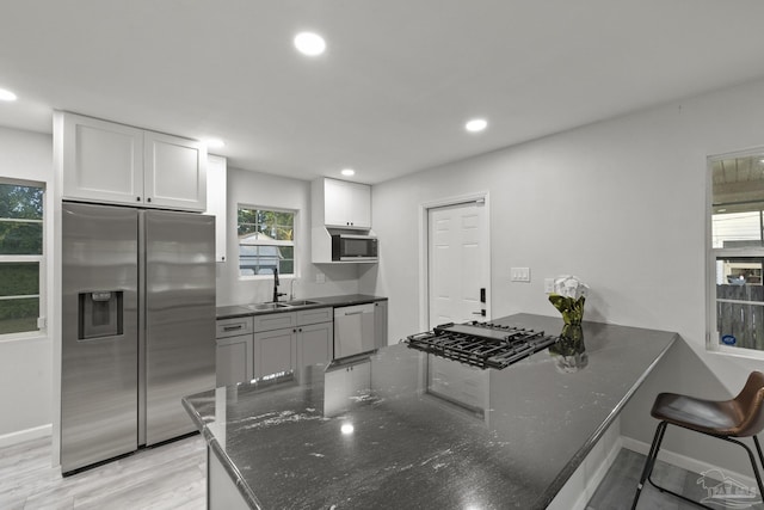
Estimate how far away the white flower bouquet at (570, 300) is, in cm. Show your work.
Endpoints: (567, 275), (567, 325)
Physical size ≈ 35.5 cm
Apparent size = 325 - 275 = 50 px
Focal length ≈ 340 px
Depth = focal length × physical size / apparent size = 340 × 35.5 / 50 = 241.4 cm
